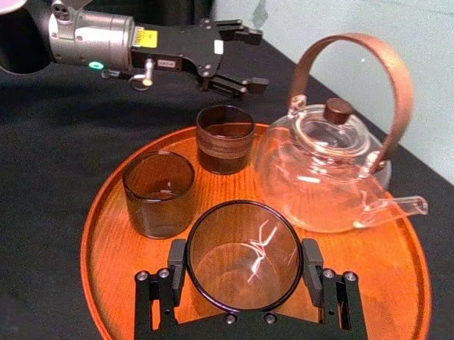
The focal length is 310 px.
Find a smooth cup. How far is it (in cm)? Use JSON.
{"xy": [159, 177], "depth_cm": 33.1}
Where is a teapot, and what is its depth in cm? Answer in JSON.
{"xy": [322, 168], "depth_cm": 28.8}
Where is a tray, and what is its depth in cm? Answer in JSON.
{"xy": [384, 254], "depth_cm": 30.8}
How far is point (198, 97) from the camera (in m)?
0.520
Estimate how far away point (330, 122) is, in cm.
29.5
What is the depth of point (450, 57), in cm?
38.5
